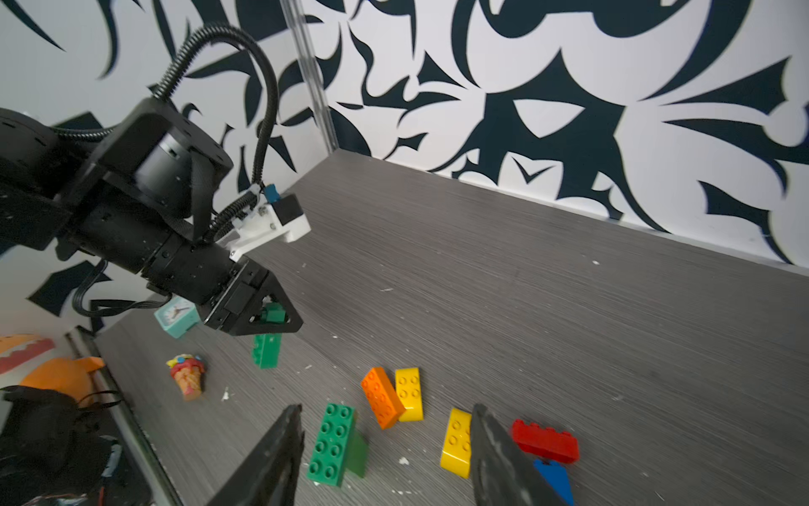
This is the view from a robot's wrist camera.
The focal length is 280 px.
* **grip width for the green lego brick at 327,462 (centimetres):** 3
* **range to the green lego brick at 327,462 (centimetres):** 27
